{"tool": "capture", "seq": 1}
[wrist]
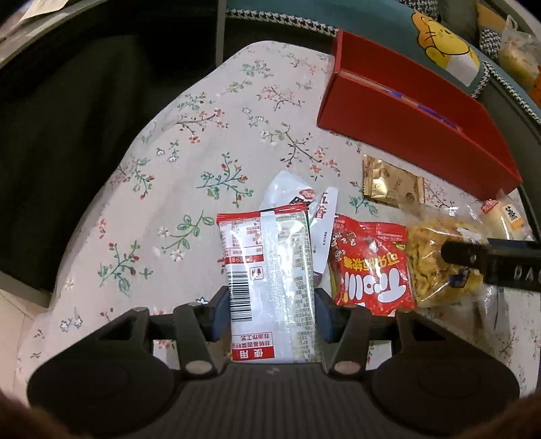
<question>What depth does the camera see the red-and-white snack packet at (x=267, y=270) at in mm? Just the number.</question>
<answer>153</answer>
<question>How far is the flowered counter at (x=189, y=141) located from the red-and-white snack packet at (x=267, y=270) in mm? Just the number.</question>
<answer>144</answer>
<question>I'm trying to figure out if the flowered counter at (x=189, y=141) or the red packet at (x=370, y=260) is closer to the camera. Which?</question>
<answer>red packet</answer>
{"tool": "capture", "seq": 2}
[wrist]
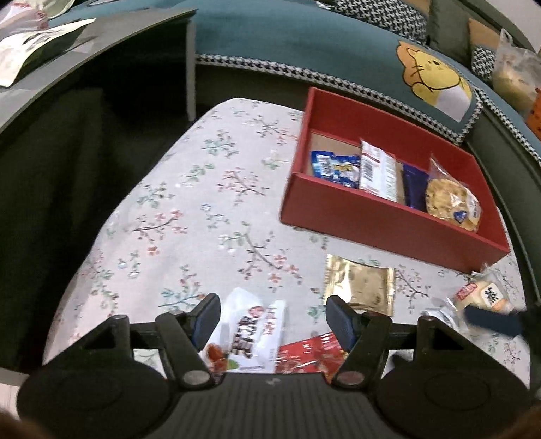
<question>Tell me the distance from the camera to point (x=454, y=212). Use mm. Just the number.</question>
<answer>260</answer>
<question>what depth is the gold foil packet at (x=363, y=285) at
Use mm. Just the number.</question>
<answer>232</answer>
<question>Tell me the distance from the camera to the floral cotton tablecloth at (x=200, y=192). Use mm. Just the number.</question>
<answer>279</answer>
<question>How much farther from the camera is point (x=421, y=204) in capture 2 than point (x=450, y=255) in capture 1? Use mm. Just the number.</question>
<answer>151</answer>
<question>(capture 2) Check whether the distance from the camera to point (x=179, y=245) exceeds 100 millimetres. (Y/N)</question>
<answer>Y</answer>
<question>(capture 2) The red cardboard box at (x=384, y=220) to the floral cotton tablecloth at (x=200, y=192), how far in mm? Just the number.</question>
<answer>191</answer>
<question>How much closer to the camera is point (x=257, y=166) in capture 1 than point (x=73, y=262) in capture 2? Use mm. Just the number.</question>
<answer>69</answer>
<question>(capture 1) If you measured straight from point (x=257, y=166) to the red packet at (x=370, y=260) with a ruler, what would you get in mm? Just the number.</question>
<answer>123</answer>
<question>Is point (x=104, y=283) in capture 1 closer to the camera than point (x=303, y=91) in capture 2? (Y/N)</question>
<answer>Y</answer>
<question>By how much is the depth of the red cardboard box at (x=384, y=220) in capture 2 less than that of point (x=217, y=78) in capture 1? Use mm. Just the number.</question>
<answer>38</answer>
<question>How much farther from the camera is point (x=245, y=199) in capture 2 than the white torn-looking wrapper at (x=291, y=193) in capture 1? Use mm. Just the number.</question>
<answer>92</answer>
